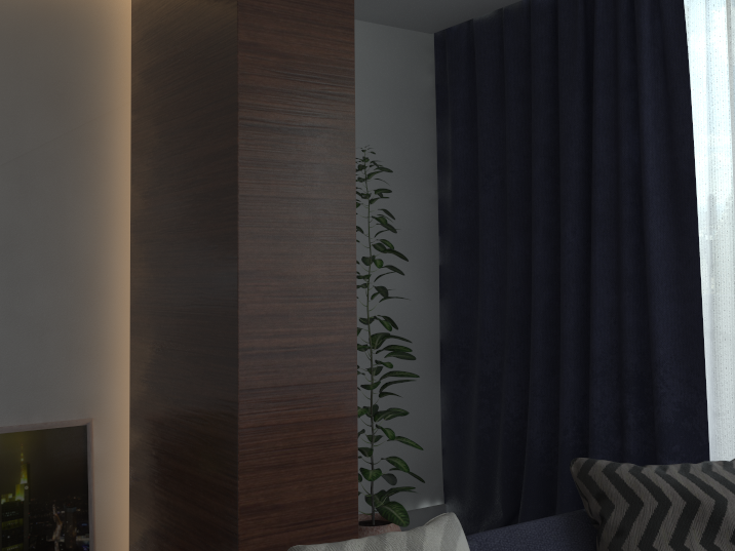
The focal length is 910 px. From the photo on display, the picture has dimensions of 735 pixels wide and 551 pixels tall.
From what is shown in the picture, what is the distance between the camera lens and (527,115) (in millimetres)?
4196

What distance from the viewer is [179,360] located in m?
3.39

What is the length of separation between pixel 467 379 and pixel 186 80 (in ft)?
6.91

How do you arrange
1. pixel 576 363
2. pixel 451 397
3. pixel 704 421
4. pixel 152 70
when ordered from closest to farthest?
pixel 704 421 < pixel 152 70 < pixel 576 363 < pixel 451 397

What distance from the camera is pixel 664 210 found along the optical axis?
11.6ft

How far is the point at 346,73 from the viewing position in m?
3.20

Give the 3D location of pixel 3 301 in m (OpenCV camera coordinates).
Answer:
(-1.44, 0.10, 3.69)

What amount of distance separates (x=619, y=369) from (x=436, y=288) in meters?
1.24

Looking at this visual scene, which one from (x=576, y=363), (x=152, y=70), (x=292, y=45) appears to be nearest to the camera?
(x=292, y=45)

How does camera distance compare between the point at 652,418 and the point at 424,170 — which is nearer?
the point at 652,418

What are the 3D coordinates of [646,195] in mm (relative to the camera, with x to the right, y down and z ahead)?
(1110, -319, 3551)

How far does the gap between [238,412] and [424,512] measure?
1973 millimetres

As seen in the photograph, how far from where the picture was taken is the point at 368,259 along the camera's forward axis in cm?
400

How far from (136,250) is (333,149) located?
1.09m

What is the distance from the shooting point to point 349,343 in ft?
10.5

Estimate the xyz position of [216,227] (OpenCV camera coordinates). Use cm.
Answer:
(-51, -17, 311)

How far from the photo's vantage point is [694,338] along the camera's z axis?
11.2 ft

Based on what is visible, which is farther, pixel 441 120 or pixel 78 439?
pixel 441 120

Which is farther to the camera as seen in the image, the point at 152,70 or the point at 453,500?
the point at 453,500

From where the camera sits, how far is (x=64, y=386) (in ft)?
12.5

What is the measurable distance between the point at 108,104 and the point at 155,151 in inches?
19.1

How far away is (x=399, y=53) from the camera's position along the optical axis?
460 centimetres

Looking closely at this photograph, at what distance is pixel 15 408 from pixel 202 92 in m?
1.52
